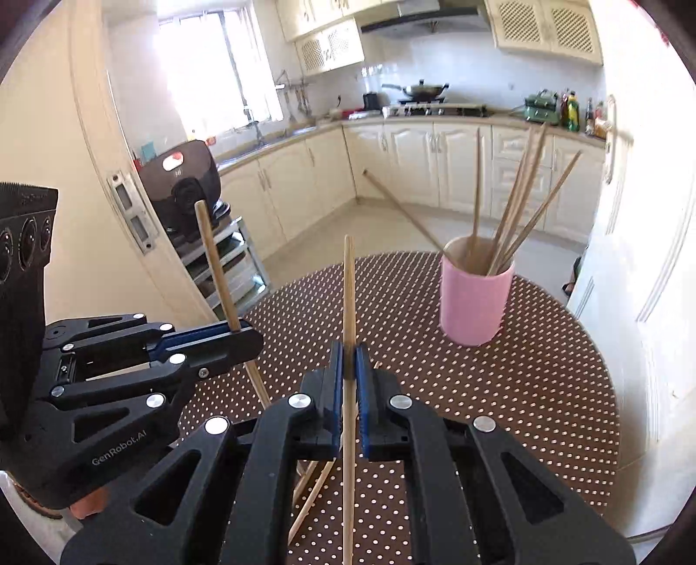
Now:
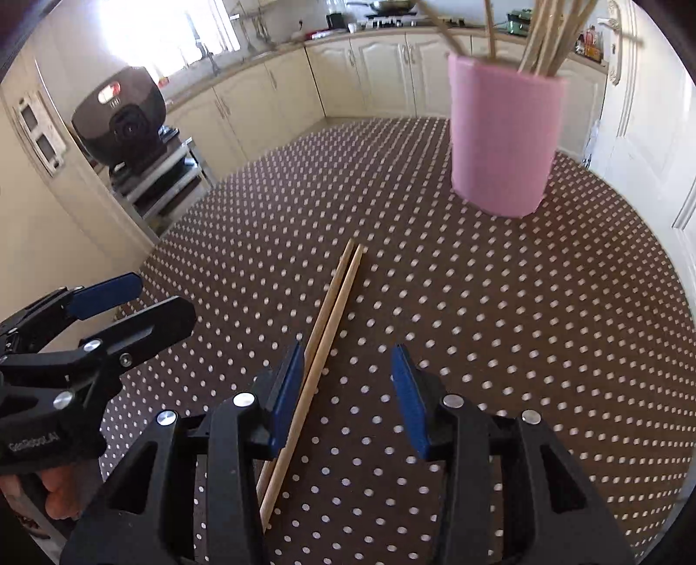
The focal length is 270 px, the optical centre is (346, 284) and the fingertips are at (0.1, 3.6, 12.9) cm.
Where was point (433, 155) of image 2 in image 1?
[427, 292]
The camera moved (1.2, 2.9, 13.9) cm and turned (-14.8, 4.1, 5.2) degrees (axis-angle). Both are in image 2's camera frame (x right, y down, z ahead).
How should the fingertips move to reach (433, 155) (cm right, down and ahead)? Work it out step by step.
Same point in image 1: (427, 292)
Lens distortion: too large to triangulate
Depth by eye ≈ 20.5 cm
Right of the camera ≈ 7.5 cm
Down from the camera ≈ -11.1 cm
From the fingertips = (right, down, depth) - fingertips = (7.5, -11.1, 20.5) - (0.1, 3.6, 12.9) = (7.4, -14.7, 7.6) cm
Is that point where the fingertips would close? no
